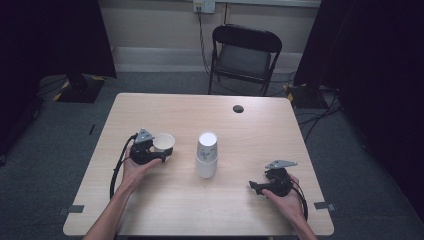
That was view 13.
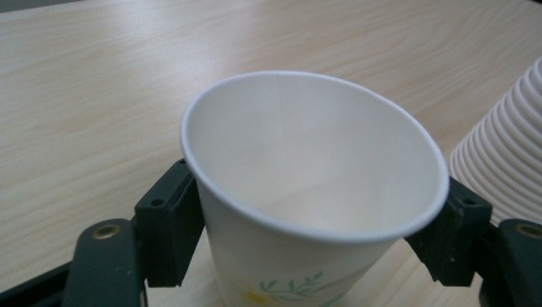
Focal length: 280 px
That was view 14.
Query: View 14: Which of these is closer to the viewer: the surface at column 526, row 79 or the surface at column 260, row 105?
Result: The surface at column 260, row 105
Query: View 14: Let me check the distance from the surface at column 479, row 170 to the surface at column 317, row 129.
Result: 0.122 m
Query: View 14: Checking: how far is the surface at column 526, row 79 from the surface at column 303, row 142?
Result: 0.128 m
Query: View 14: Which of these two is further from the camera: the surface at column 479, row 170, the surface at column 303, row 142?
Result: The surface at column 479, row 170
